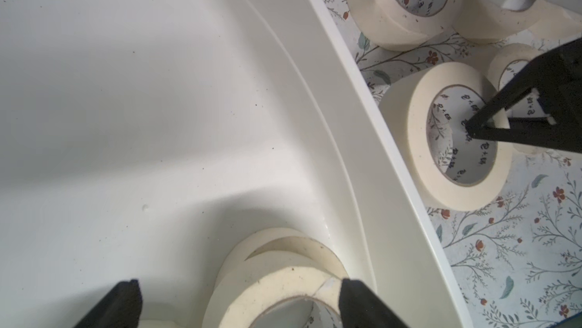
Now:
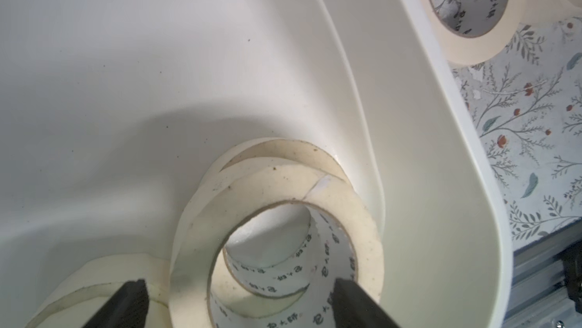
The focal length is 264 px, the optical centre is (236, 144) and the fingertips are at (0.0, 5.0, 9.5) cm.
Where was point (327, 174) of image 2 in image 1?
[332, 276]
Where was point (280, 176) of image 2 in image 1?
[297, 276]
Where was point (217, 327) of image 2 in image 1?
out of view
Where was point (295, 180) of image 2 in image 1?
[308, 280]
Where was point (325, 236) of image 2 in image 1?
[327, 324]
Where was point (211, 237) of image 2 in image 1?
[242, 321]
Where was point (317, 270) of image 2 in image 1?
out of view
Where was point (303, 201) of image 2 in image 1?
[313, 297]
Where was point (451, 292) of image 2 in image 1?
out of view
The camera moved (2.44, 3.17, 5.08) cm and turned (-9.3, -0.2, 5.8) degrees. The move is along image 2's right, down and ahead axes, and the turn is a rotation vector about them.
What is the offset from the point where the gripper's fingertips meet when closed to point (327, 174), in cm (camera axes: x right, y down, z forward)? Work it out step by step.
Match in image 1: (332, 276)
Lens distortion: small, but non-square pixels can throw off triangulation
Depth ≈ 13.5 cm
Right of the camera = (x − centre x) × depth / focal length = (327 − 236) × 13.5 / 264 = 4.7 cm
Down from the camera = (y − centre y) × depth / focal length = (174 − 144) × 13.5 / 264 = 1.5 cm
From the fingertips = (right, down, depth) − fingertips = (4.7, 1.5, 13.5) − (0.0, 5.0, 9.5) = (4.7, -3.5, 4.0) cm
If I closed now, would that point be between the fingertips? no
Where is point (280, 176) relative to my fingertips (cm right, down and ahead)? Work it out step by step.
Match in image 1: (297, 276)
Lens distortion: small, but non-square pixels can throw off triangulation
Depth ≈ 12.9 cm
Right of the camera = (x − centre x) × depth / focal length = (280 − 236) × 12.9 / 264 = 2.1 cm
Down from the camera = (y − centre y) × depth / focal length = (176 − 144) × 12.9 / 264 = 1.6 cm
From the fingertips = (right, down, depth) − fingertips = (2.1, 1.6, 12.9) − (0.0, 5.0, 9.5) = (2.1, -3.4, 3.4) cm
If I closed now, would that point be between the fingertips? no
